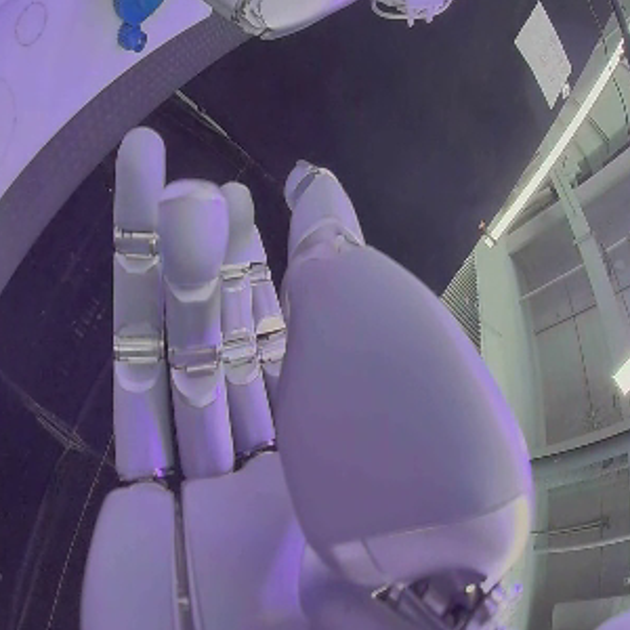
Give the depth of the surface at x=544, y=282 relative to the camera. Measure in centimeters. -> I'd estimate 239.5 centimeters.
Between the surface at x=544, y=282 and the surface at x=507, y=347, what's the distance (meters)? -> It's about 1.098 meters.
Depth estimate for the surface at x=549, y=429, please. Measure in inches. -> The surface at x=549, y=429 sits about 76.0 inches away.
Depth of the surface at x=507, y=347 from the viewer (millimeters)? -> It's 1956 millimeters away.
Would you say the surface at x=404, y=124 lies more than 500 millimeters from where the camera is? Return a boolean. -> True
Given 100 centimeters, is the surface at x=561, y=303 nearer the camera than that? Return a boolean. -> False
